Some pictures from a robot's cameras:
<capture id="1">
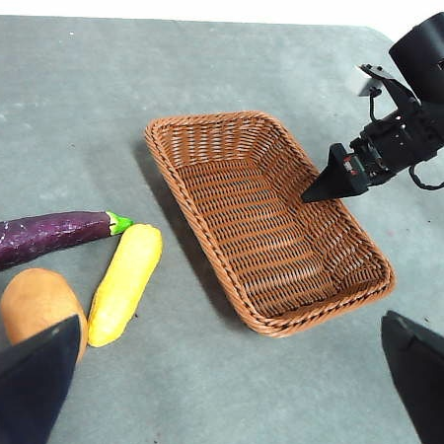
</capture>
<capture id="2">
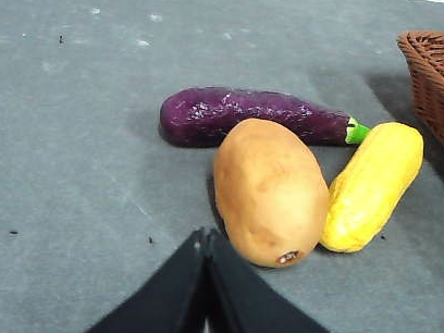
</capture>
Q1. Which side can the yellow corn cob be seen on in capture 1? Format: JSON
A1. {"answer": "left"}

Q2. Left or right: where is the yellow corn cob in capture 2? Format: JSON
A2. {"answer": "right"}

